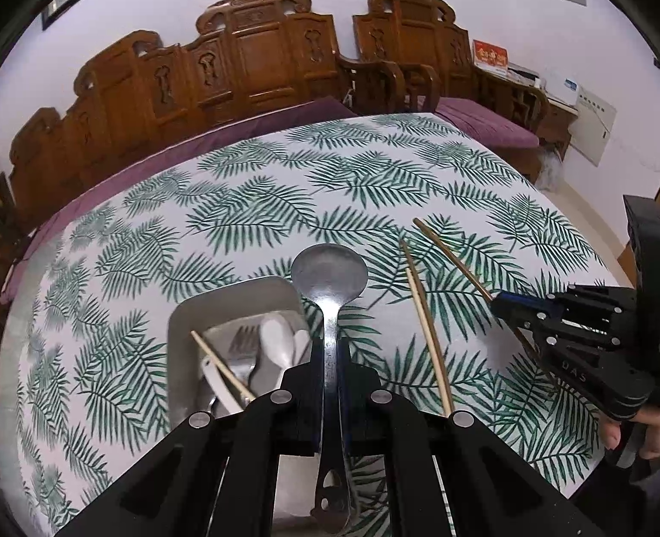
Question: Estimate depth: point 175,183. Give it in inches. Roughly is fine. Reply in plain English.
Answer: The distance from the camera to point 175,183 is 18 inches.

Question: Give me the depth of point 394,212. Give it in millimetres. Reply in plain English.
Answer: Point 394,212 lies at roughly 344 millimetres from the camera.

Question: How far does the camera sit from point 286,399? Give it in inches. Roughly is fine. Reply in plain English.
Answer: Seen from the camera, point 286,399 lies at a depth of 3 inches.

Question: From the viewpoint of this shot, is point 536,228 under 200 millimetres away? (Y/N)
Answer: N

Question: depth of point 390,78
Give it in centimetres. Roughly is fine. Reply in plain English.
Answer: Relative to the camera, point 390,78 sits at a depth of 62 centimetres.

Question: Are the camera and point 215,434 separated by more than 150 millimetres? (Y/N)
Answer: N

